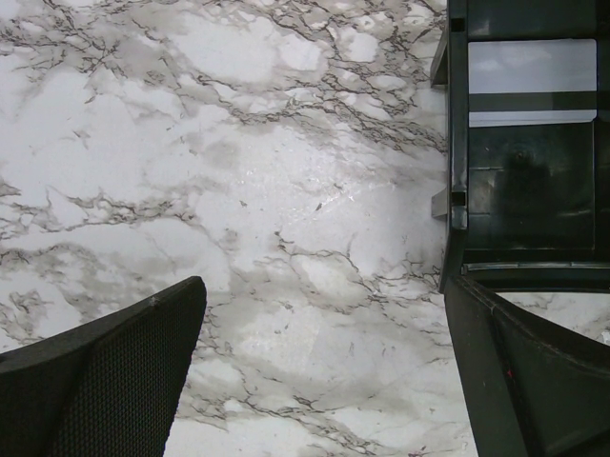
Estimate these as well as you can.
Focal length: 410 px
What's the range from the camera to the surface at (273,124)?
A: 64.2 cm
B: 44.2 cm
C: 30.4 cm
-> C
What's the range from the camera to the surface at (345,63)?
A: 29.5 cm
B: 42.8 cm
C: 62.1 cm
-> A
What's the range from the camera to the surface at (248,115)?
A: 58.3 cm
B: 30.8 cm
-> B
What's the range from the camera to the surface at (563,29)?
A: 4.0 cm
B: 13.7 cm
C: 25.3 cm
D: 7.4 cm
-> C
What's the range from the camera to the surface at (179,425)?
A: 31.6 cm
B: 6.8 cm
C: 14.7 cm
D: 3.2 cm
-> A
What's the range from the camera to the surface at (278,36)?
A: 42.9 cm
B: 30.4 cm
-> B
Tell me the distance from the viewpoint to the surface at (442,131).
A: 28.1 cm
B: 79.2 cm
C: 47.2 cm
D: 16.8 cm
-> A
